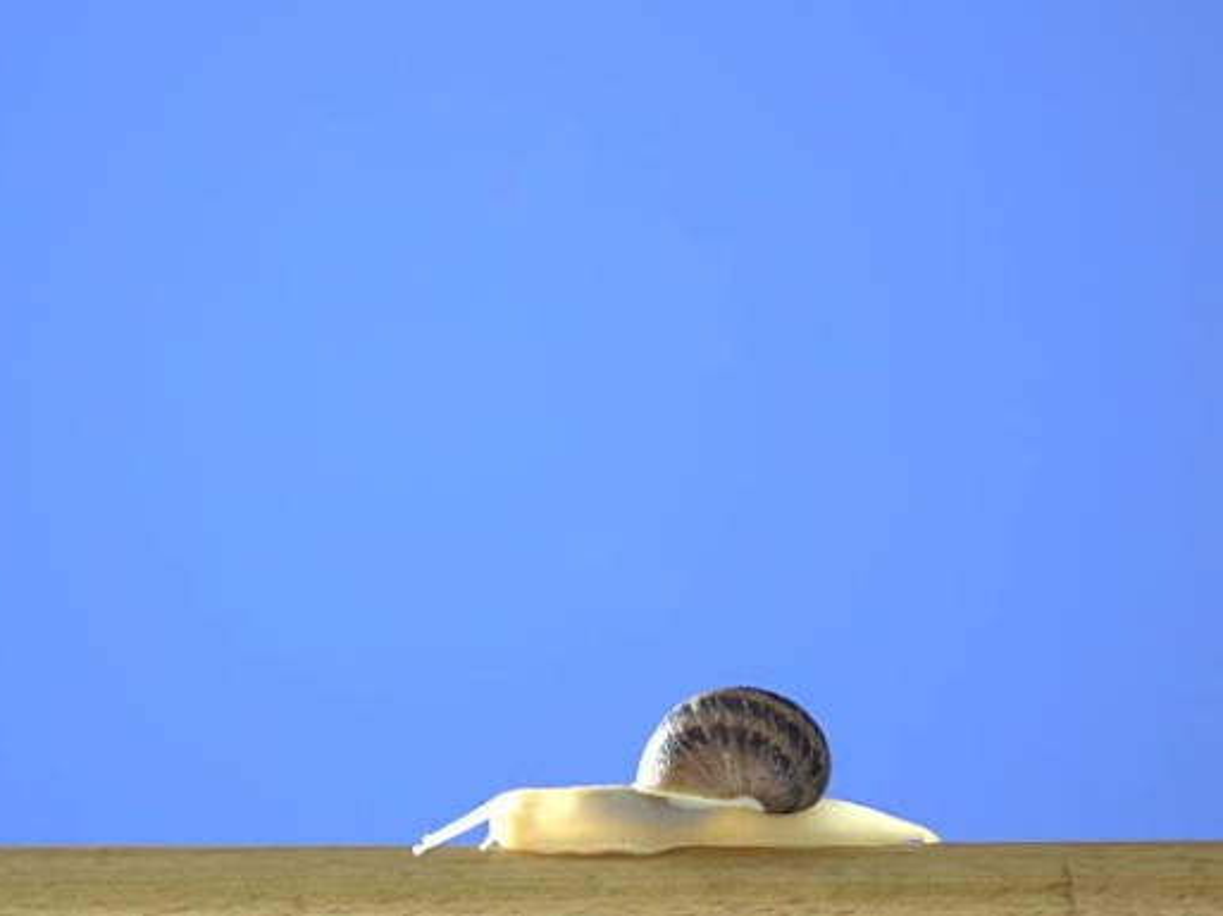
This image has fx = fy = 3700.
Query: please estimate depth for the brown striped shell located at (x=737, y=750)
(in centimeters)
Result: 56.1
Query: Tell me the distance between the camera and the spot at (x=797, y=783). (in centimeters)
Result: 56.0
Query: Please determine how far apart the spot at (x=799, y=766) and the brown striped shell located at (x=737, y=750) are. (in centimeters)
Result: 1.0
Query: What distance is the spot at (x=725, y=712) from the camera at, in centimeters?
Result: 56.9
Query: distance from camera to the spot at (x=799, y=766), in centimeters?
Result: 56.1
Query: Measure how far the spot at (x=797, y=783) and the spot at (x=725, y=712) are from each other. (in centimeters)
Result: 1.7
